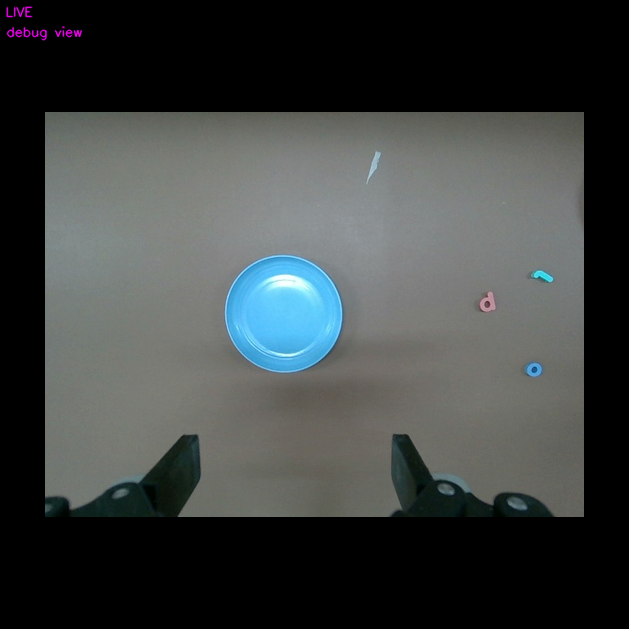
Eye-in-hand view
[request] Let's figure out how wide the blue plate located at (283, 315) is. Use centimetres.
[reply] 19.9
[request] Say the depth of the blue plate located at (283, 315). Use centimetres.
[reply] 56.7
